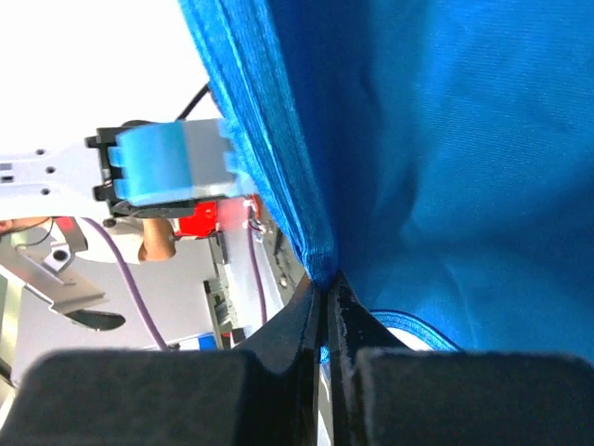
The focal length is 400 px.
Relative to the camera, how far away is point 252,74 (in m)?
0.110

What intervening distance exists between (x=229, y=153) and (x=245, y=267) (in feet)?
1.535

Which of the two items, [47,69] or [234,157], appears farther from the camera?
[47,69]

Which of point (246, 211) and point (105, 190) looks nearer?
point (105, 190)

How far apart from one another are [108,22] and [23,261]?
19.74 inches

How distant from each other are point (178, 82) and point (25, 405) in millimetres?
713

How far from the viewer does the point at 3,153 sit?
1.103 feet

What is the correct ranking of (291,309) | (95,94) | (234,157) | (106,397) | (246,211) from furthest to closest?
(95,94) > (246,211) > (234,157) > (291,309) > (106,397)

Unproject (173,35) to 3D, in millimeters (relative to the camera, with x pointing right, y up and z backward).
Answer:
(-185, 282, -620)

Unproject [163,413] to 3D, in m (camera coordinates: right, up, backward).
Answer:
(-0.010, -0.015, -0.031)

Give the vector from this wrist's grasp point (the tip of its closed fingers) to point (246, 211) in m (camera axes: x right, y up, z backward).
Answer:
(-0.076, 0.035, -0.384)

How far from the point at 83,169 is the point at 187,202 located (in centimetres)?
9.3

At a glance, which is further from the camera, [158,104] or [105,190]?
[158,104]

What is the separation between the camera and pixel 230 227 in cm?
72.6

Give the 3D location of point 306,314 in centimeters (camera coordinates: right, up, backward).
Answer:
(0.3, -2.2, -9.7)

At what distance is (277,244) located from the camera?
395 millimetres

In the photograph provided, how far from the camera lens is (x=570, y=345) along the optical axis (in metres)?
0.118

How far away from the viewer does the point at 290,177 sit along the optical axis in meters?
0.120

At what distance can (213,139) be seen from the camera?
0.187 metres

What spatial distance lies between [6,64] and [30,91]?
0.145 ft

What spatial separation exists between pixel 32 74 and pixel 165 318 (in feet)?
6.186

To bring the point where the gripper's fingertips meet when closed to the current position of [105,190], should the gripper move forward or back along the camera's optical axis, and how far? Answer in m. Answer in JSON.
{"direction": "forward", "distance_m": 0.208}

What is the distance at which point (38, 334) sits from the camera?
6.996 feet

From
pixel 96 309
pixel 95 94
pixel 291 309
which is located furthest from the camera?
pixel 96 309

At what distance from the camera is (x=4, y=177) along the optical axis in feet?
1.090

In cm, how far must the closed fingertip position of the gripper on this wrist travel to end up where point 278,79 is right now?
7.2

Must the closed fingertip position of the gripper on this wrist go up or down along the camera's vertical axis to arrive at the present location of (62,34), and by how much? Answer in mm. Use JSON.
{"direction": "up", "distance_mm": 274}
